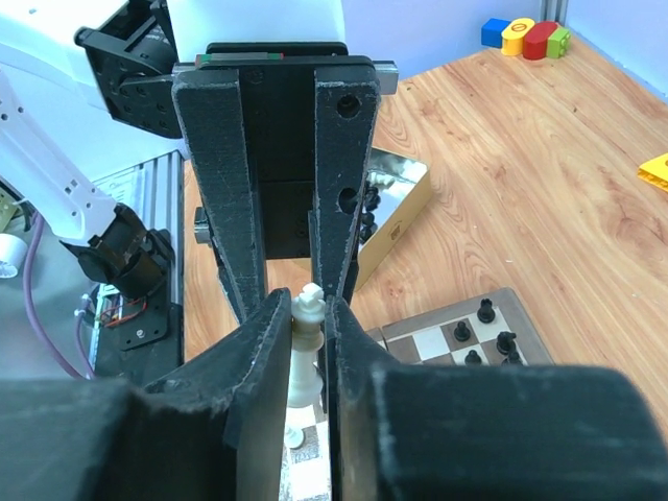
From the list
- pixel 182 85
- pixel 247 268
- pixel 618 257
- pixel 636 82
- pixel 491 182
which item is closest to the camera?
pixel 182 85

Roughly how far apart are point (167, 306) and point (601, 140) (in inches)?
24.40

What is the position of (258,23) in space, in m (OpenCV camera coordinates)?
(-0.026, -0.077, 0.150)

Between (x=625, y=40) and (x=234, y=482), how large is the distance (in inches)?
32.31

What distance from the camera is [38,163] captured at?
0.434 metres

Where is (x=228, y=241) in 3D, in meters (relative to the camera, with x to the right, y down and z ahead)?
(-0.038, -0.003, 0.159)

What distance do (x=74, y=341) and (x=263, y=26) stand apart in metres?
0.605

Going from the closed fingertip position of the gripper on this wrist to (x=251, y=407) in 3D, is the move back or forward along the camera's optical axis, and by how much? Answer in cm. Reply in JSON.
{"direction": "back", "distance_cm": 7.7}

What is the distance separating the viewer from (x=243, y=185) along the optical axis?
0.506 ft

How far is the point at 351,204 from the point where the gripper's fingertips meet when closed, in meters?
0.039

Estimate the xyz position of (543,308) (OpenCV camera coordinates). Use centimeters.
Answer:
(22.2, 6.1, 47.7)

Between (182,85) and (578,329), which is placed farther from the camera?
(578,329)

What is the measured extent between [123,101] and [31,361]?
1.704 feet

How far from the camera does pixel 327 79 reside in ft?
0.467

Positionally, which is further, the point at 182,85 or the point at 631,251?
the point at 631,251

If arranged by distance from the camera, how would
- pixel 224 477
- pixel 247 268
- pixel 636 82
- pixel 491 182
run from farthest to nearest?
pixel 636 82 → pixel 491 182 → pixel 247 268 → pixel 224 477

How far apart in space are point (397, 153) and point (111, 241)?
384mm

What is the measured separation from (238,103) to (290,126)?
0.085 ft

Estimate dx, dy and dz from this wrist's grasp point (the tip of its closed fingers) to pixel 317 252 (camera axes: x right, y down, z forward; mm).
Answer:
(3, -17, 13)

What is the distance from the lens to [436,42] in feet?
2.563

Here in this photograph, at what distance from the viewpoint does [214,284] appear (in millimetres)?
617

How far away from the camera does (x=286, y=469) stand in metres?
0.421

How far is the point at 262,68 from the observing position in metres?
0.146

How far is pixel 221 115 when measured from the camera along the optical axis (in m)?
0.142

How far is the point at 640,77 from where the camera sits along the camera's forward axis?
2.176 ft

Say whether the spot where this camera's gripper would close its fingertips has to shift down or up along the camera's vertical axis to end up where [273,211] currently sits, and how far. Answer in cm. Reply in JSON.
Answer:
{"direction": "up", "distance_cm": 3.4}

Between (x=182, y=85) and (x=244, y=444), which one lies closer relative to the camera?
(x=244, y=444)
